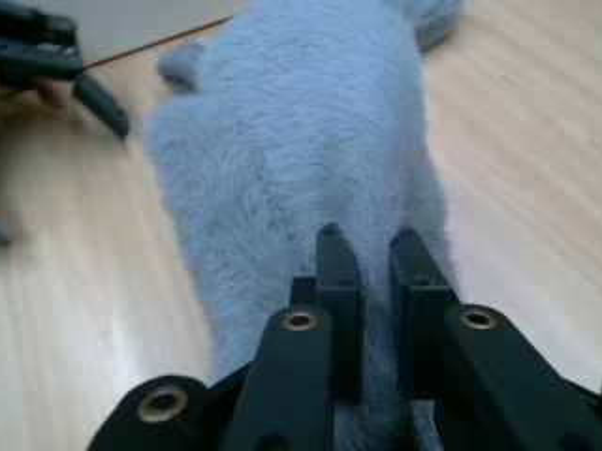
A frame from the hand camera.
Input: Depth reading at the point at x=113, y=399, in centimetres? Format: JSON
Output: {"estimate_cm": 18.5}
Input: Depth reading at the point at x=448, y=68, in centimetres? Format: JSON
Output: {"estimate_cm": 29.4}
Input: Depth reading at the point at x=4, y=40, in centimetres? Format: JSON
Output: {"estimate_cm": 24.2}
Input: Depth reading at the point at x=546, y=139, in centimetres? Format: JSON
Output: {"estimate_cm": 24.9}
